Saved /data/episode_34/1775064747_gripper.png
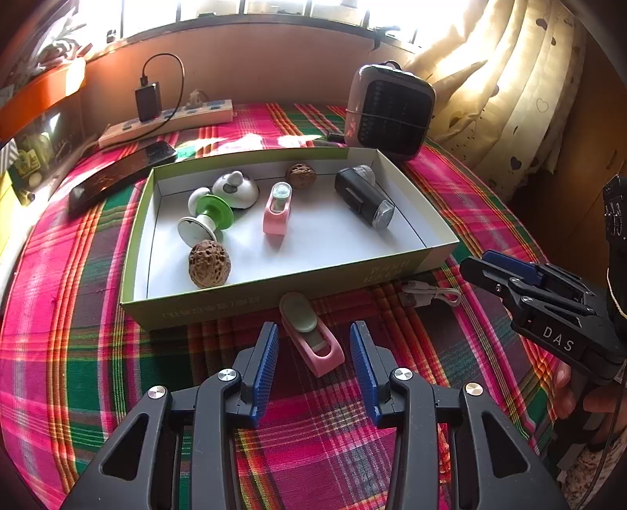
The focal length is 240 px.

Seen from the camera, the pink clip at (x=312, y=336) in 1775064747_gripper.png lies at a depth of 0.127 m.
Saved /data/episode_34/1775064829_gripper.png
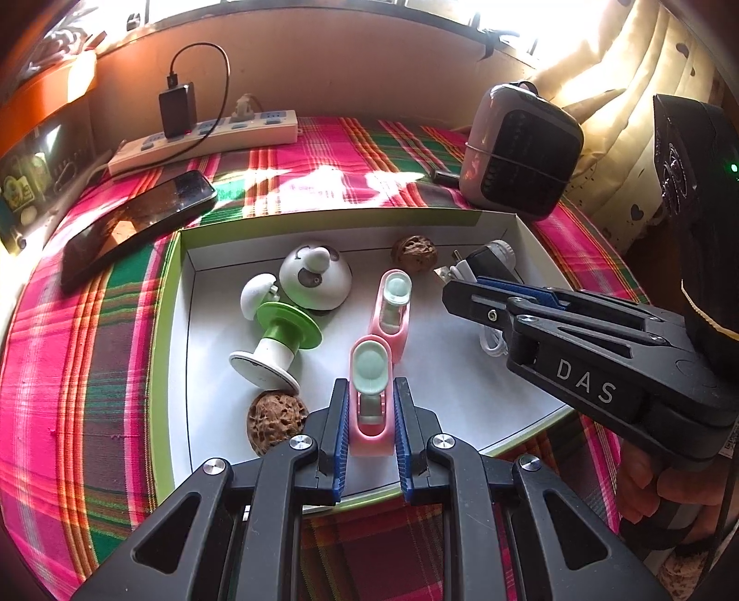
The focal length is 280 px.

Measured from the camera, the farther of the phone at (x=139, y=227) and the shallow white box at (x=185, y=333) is the phone.
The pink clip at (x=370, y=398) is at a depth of 0.106 m.
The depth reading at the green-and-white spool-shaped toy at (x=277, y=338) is 0.117 m.
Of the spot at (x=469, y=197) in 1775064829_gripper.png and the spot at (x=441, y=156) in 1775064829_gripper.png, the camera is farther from the spot at (x=441, y=156) in 1775064829_gripper.png.
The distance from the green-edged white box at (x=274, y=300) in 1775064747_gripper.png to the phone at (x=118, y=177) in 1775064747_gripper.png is 0.251 m.
